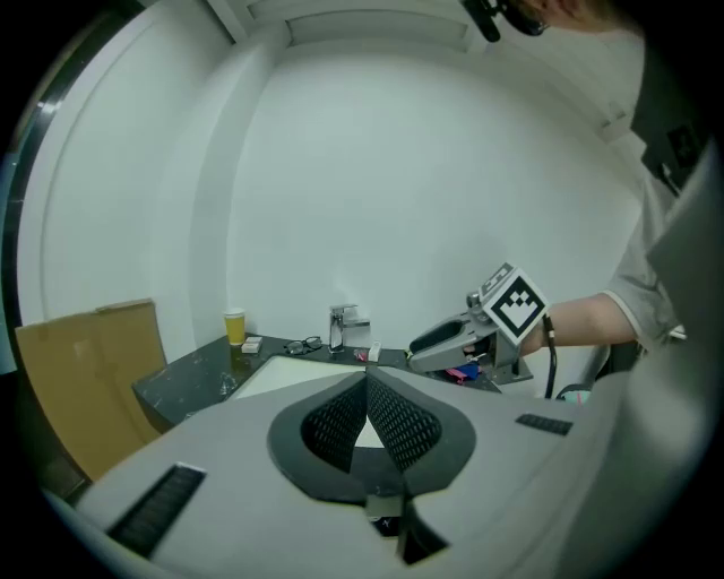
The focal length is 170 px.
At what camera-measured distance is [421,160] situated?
61.3 cm

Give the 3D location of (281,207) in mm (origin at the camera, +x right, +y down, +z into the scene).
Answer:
(-347, -326, 626)

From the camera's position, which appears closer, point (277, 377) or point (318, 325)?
point (277, 377)

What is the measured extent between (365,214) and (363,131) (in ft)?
1.320

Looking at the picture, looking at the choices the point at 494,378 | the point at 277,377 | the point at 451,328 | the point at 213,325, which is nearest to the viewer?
the point at 494,378

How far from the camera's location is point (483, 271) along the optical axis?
66.2 centimetres

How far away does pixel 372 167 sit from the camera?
61.6cm

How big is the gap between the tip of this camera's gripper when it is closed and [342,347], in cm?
54.1

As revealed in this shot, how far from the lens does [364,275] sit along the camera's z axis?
0.656 metres

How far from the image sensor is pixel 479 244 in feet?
2.132

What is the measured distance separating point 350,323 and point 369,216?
1.381 ft

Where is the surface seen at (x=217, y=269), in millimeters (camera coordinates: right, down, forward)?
(-629, -71, 594)

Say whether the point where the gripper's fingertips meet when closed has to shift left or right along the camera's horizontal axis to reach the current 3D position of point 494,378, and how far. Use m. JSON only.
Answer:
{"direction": "right", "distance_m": 0.162}

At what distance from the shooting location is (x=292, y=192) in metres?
0.621

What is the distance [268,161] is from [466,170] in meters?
0.893

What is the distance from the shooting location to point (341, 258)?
0.649m

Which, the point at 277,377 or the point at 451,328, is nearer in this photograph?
the point at 451,328

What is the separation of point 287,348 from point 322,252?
1.267 ft

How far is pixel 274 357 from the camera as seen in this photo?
0.536m

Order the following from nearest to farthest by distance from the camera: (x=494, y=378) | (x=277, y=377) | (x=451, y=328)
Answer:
(x=494, y=378) < (x=451, y=328) < (x=277, y=377)

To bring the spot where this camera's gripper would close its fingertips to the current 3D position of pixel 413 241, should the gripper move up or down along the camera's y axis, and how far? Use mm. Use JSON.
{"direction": "up", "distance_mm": 231}

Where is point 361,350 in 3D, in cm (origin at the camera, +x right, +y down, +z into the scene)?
(-1.4, 24.3, 62.7)

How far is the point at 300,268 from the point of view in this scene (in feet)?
2.136

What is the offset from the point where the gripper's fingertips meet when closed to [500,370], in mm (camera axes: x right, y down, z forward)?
(164, 53, 60)

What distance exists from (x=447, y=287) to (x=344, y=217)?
19.81 inches

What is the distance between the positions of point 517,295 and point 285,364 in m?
0.622

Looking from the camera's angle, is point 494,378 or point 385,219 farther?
point 385,219
